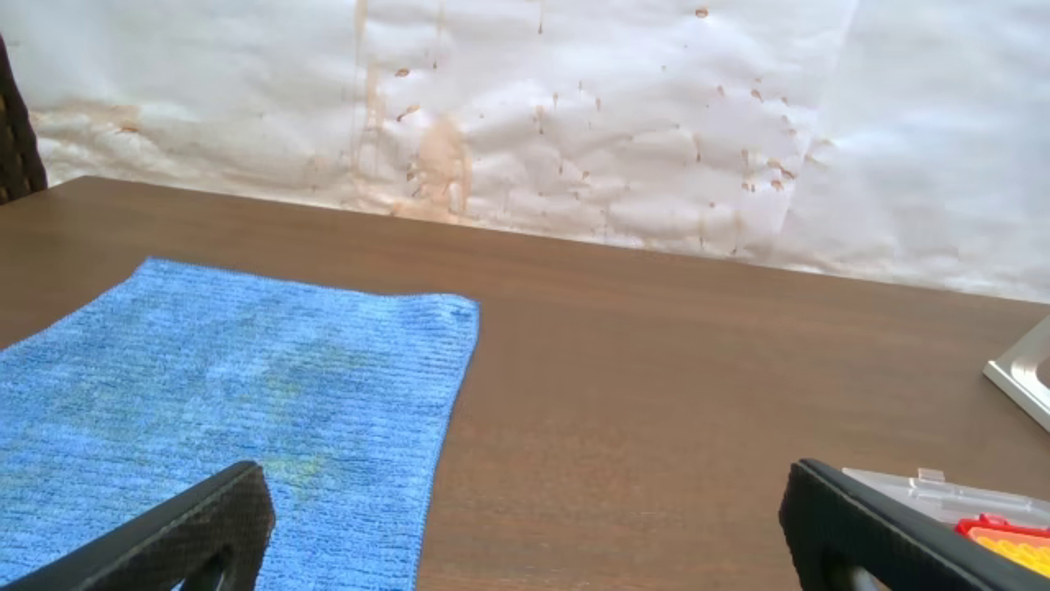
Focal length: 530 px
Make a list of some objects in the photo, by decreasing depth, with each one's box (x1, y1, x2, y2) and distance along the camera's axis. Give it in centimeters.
- blue towel: [0, 259, 479, 589], 35.0 cm
- clear plastic box: [843, 468, 1050, 529], 33.0 cm

